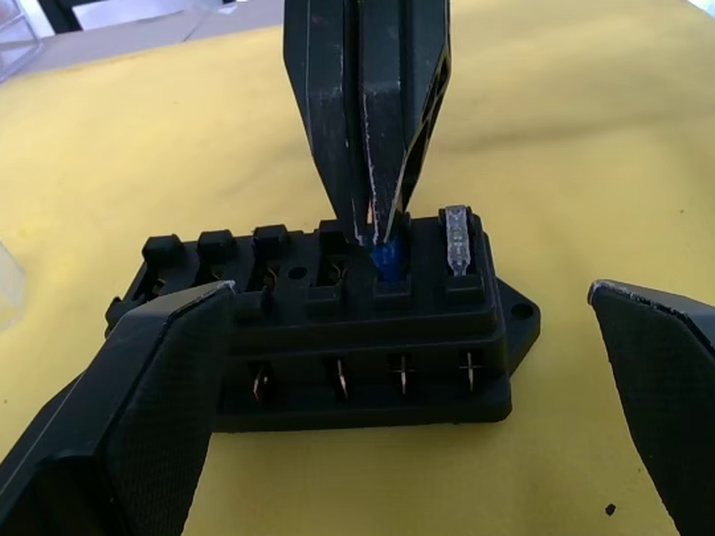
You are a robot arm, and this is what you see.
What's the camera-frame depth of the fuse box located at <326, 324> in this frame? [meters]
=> In camera coordinates, the fuse box located at <326, 324> has a depth of 0.109 meters.
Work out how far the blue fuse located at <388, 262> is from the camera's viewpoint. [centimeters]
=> The distance between the lens and the blue fuse located at <388, 262> is 11.0 centimeters.
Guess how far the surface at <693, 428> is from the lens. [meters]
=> The surface at <693, 428> sits 0.069 meters from the camera.
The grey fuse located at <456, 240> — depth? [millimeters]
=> The range from the camera to the grey fuse located at <456, 240> is 111 millimeters.
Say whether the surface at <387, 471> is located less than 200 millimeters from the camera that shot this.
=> Yes.
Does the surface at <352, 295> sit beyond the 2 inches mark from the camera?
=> Yes.
